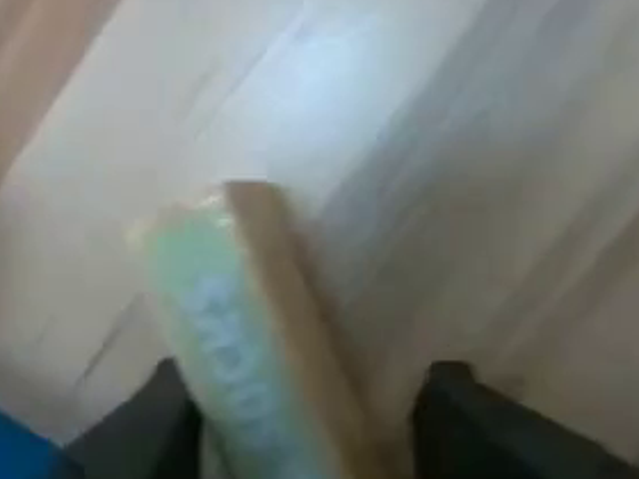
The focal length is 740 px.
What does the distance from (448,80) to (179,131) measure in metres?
0.04

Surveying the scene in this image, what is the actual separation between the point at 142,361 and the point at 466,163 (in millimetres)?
53

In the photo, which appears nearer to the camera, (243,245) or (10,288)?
(243,245)

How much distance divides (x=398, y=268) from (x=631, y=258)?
0.094 feet

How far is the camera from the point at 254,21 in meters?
0.10

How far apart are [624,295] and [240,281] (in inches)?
1.92

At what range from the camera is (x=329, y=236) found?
3.96 inches

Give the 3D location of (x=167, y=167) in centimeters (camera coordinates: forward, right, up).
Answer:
(10.2, -2.1, 1.0)

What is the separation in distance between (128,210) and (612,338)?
6.7 centimetres

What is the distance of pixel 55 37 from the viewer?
0.335 feet

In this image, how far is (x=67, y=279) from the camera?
0.347 ft

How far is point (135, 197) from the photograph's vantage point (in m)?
0.10

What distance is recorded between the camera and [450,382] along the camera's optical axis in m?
0.10

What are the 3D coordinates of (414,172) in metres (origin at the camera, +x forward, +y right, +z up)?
(0.098, 0.012, 0.009)

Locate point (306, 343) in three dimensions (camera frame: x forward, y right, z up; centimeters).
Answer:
(9.2, -0.2, -1.3)

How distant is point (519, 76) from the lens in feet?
0.31

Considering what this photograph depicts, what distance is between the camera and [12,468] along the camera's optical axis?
9.4cm

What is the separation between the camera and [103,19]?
10.1cm

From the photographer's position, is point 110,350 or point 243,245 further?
point 110,350

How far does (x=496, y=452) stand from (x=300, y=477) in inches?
0.90
